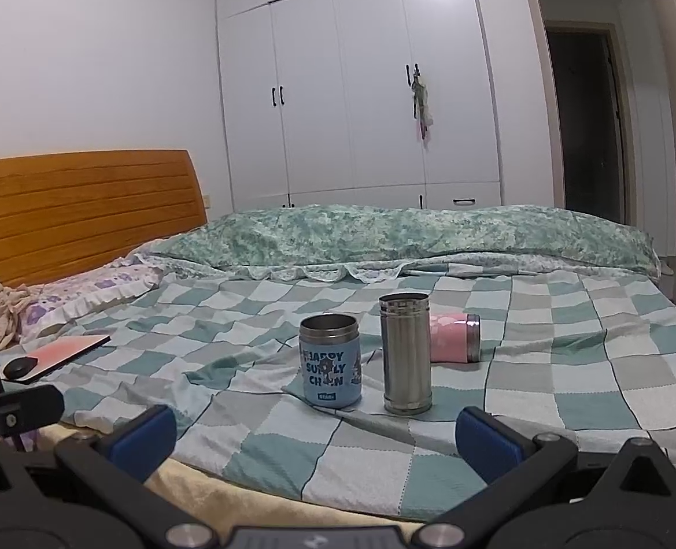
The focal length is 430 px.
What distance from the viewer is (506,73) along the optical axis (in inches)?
79.56

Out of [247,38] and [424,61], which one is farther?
[247,38]

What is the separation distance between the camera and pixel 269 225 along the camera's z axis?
5.111 ft

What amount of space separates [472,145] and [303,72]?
3.589 ft

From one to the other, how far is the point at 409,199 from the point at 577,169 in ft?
6.64

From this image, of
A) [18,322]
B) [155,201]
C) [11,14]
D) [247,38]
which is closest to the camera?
[18,322]

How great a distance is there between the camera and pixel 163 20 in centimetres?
209.9

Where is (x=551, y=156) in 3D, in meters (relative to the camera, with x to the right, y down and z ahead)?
(1.128, -0.641, 2.034)

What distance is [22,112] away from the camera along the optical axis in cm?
135.0

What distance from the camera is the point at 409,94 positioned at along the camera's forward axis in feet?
7.35

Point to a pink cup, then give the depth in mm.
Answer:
(455, 336), 626 mm

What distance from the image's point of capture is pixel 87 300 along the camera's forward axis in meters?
1.12

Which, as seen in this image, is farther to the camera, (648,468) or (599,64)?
(599,64)

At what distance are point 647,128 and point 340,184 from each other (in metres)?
2.48

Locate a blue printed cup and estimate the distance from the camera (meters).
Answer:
(331, 366), 0.529 meters

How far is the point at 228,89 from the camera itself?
262.8cm

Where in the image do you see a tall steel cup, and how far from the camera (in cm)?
(405,353), 51.3 cm

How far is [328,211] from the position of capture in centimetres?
159.3

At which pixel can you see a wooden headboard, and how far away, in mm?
(56, 221), 1429 mm

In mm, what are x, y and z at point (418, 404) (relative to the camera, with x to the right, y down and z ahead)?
(102, 161, 517)

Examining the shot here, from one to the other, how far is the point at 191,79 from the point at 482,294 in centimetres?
224.3
